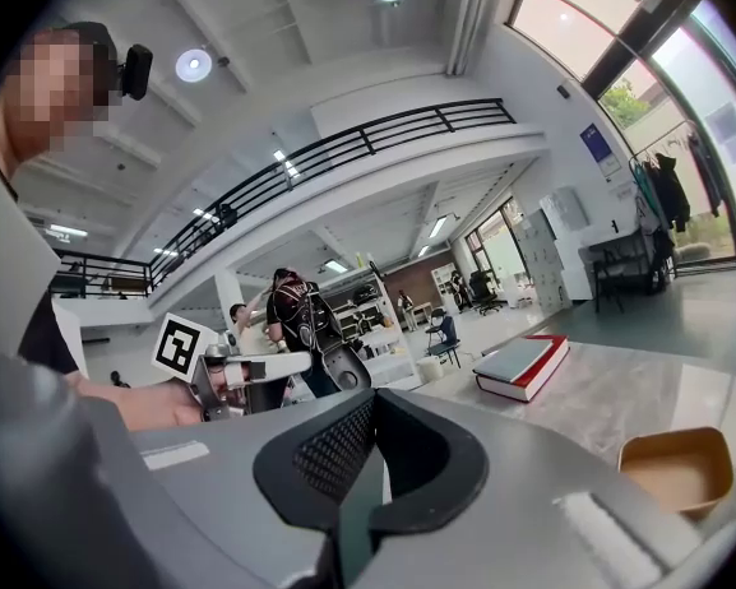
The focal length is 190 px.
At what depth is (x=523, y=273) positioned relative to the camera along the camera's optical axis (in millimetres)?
3798

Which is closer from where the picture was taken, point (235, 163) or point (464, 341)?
point (464, 341)

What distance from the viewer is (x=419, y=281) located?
5.295 meters

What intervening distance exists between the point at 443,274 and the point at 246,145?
6452 mm

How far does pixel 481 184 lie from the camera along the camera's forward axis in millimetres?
3224

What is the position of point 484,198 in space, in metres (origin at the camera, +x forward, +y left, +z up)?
(3.916, -2.781, 2.342)

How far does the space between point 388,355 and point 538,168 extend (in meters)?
3.961

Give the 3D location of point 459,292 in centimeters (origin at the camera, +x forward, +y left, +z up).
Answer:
(505.3, -257.0, 5.6)

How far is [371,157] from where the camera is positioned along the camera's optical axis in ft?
6.853

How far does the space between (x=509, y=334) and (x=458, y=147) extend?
2990 millimetres

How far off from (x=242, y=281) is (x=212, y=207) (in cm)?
148.9

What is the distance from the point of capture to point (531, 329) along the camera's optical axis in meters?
2.407

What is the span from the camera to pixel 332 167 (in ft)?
7.996

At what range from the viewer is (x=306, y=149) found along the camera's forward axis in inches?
96.21

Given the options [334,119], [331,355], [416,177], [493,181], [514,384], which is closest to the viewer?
[514,384]

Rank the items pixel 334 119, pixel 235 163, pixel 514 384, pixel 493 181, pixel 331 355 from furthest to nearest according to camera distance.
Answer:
pixel 235 163 > pixel 493 181 > pixel 334 119 > pixel 331 355 > pixel 514 384

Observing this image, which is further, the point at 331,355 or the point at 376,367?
the point at 376,367

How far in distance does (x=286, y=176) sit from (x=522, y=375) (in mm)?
3272

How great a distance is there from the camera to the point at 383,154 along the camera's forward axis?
2.071m

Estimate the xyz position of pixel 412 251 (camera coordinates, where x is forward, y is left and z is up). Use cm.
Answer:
(510.2, -121.6, 117.4)

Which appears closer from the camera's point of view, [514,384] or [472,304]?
[514,384]

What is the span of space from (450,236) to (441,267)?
3.051ft

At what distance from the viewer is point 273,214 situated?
2236 millimetres
